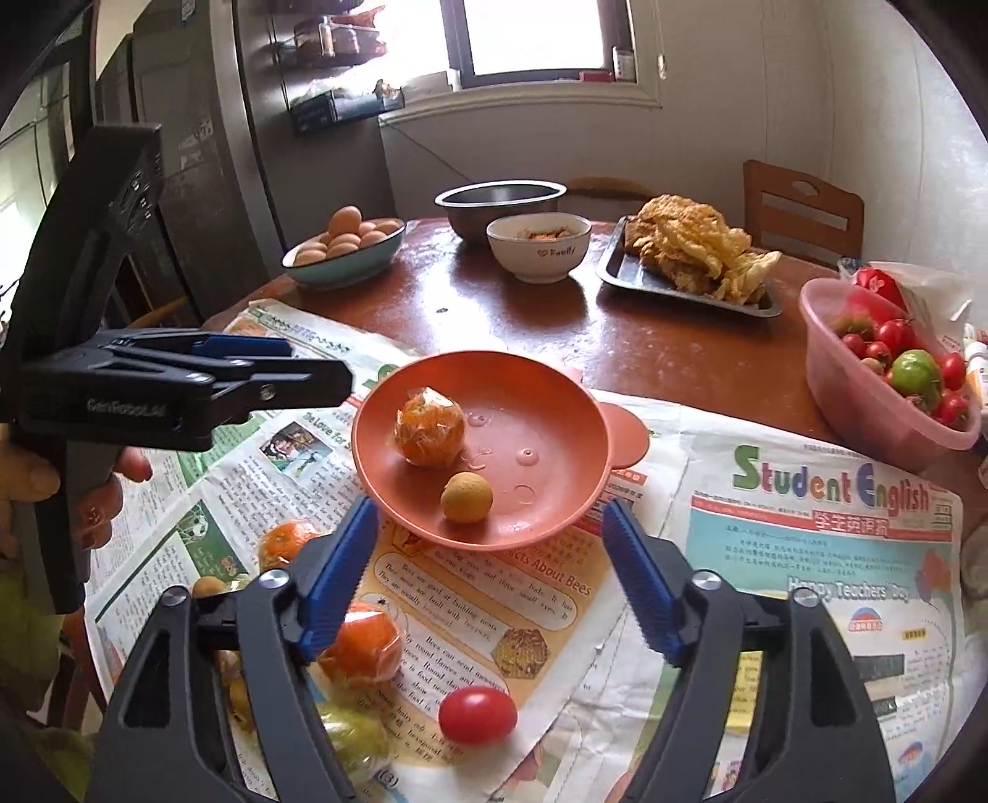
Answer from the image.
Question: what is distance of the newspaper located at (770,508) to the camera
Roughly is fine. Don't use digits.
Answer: seventeen centimetres

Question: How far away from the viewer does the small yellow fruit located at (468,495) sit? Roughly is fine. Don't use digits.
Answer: eighteen centimetres

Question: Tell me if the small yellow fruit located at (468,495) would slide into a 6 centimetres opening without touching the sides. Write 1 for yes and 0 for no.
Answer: 1

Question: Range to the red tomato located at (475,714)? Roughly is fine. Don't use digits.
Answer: ten centimetres

